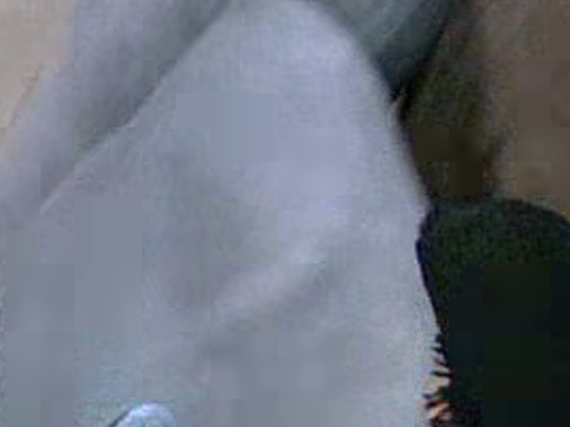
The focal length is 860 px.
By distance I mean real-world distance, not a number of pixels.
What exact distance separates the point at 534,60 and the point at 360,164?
0.056m

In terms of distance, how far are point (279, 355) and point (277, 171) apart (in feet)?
0.180

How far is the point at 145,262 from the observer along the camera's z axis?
22.2 cm

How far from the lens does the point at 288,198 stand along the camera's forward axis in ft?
0.716

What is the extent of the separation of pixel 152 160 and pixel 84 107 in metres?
0.170

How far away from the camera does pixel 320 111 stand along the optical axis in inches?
9.41

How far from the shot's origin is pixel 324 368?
0.185 metres

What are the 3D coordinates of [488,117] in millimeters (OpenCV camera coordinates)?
(54, -26, 241)

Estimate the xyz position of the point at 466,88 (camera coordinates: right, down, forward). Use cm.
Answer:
(5.2, -3.7, 26.0)

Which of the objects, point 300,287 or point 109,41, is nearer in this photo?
point 300,287

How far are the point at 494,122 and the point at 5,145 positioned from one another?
347 mm

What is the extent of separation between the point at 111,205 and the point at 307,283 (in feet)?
0.250

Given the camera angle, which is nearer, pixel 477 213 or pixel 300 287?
pixel 477 213

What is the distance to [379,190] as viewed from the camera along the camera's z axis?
0.224 m

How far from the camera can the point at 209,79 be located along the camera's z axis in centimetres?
26.0

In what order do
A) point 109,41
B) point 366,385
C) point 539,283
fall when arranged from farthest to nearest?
1. point 109,41
2. point 366,385
3. point 539,283

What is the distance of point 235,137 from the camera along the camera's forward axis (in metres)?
0.237

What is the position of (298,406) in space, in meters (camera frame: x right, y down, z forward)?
(0.002, 0.039, 0.181)

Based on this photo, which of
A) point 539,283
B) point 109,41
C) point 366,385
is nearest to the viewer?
point 539,283

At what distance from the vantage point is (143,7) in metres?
0.352

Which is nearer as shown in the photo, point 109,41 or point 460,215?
point 460,215

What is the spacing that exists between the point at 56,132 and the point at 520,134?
271mm

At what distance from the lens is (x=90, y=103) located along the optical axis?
39.9 centimetres
